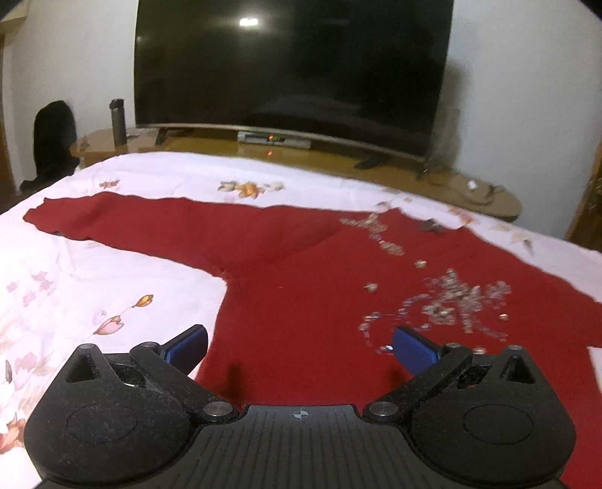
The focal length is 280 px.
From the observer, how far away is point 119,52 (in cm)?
101.5

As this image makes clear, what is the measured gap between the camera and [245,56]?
781mm

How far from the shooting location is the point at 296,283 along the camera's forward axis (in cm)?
26.9

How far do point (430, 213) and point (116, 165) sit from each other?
0.62 meters

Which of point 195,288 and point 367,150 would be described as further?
point 367,150

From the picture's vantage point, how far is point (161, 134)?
0.98 m

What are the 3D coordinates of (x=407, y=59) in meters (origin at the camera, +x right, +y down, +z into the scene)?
(0.333, -0.644, 0.680)

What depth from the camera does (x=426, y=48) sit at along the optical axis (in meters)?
0.64

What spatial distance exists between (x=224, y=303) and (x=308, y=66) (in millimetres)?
872

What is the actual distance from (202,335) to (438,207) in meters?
0.48

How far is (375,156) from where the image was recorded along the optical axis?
0.93m

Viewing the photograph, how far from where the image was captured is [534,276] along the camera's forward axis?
331 mm

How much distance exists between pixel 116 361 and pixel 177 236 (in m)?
0.25

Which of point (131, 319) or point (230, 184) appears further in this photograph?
point (230, 184)

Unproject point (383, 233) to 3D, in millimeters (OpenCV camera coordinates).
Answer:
(110, -38, 374)

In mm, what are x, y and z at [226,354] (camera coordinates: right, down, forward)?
(-56, 69, 195)

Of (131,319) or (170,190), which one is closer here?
(131,319)

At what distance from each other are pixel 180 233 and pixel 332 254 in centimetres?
17.9

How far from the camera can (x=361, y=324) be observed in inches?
9.35

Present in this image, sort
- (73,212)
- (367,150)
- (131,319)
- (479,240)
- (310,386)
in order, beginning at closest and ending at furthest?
(310,386)
(131,319)
(73,212)
(479,240)
(367,150)

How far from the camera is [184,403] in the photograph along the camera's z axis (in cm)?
6.3

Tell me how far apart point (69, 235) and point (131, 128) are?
1160 millimetres

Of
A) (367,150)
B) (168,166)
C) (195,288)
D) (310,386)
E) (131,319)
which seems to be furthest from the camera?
(367,150)
